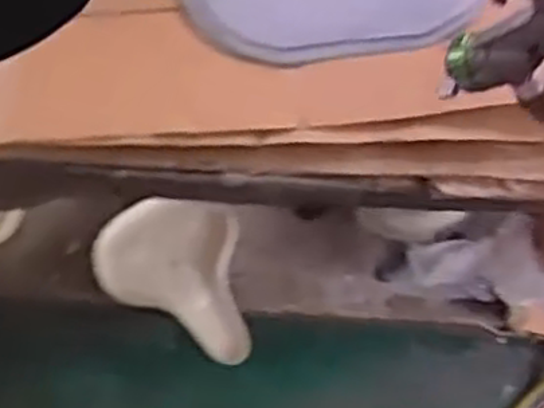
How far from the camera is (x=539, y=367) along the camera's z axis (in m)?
1.43

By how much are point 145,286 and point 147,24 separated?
58.7 cm

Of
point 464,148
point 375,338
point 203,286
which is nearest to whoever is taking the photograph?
point 464,148

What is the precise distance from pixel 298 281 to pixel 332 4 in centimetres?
61.1

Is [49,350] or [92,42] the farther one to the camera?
[49,350]

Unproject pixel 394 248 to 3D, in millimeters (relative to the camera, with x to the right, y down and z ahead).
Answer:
(163, 60, 1253)

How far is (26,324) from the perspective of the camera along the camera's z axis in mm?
1504

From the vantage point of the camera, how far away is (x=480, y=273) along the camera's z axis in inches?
45.01

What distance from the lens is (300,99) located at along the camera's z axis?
77.5cm

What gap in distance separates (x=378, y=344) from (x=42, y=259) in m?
0.51

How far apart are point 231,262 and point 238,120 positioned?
1.885ft

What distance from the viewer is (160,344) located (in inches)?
59.47

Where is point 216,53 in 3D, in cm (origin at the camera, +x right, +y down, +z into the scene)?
(-4.6, -12.6, 79.4)

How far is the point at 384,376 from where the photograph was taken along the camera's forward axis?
1445 millimetres

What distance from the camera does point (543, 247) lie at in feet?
3.79

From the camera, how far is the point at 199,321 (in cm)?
128.9

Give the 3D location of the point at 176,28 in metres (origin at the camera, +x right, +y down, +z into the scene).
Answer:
(-0.080, -0.148, 0.804)

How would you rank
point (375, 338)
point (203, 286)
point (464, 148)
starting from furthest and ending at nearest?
point (375, 338) → point (203, 286) → point (464, 148)

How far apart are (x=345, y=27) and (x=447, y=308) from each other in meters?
0.60

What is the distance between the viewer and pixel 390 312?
50.78 inches

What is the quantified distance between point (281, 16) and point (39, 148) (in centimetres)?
22.5

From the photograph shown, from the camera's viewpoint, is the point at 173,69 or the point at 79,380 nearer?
the point at 173,69

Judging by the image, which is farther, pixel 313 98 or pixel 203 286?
pixel 203 286
